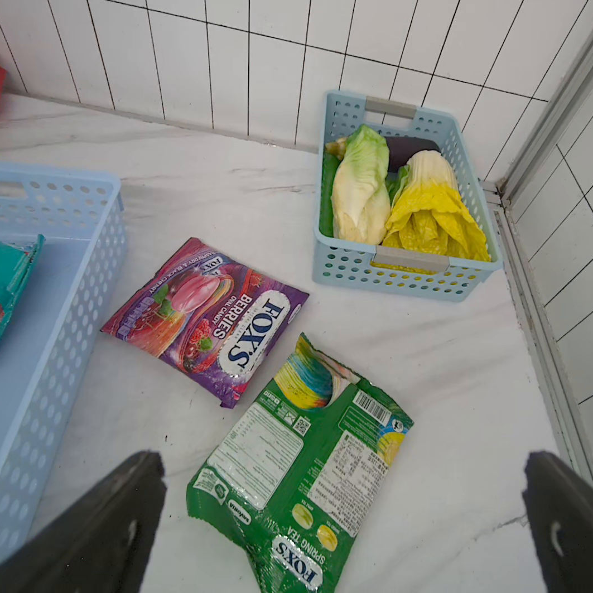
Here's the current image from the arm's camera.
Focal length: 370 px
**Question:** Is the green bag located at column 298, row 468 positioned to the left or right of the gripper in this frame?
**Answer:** left

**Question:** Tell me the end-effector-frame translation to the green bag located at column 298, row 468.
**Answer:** 3.9 cm left, 19.7 cm down, 14.4 cm forward

